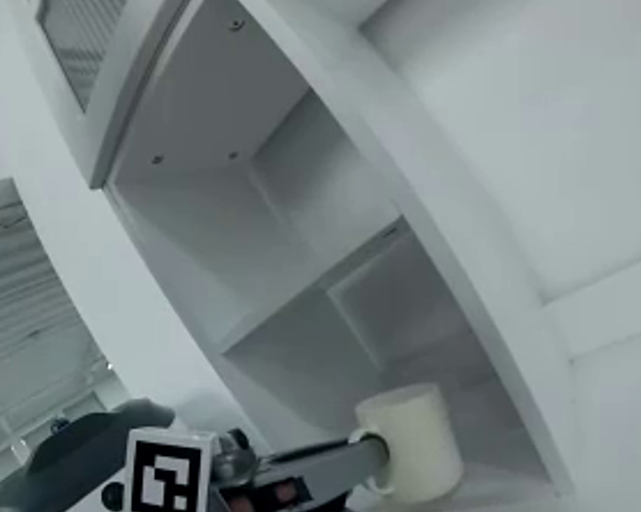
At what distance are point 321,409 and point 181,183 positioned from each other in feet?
1.156

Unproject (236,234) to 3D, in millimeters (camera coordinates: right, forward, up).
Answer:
(-116, 486, 32)

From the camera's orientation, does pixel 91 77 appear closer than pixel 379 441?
No

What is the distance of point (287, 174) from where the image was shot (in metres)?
0.560

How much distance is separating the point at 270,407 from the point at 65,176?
1.129 metres

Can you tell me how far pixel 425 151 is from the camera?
296 millimetres

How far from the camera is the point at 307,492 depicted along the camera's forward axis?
0.653 feet

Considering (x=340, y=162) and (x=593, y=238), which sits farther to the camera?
(x=340, y=162)

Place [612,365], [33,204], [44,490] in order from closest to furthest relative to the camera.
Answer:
[612,365]
[44,490]
[33,204]

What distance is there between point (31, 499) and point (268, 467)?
54.7 cm

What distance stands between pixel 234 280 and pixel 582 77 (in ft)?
1.541

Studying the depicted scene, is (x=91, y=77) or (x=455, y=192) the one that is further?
(x=91, y=77)

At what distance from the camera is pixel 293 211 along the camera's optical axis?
0.569 meters

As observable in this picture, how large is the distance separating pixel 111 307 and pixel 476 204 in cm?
115.8

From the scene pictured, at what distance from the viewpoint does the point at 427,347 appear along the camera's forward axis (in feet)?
1.617

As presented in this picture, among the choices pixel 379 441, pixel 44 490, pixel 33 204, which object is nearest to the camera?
pixel 379 441

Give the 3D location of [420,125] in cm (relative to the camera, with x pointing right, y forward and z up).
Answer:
(9.8, 34.6, 13.3)

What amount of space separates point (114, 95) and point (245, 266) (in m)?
0.250

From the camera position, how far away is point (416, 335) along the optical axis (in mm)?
500

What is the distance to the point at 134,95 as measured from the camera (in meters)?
0.332

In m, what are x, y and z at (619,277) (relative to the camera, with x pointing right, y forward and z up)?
(0.336, 0.322, -0.006)

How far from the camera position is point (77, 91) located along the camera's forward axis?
0.383 meters

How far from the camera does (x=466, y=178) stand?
385 mm
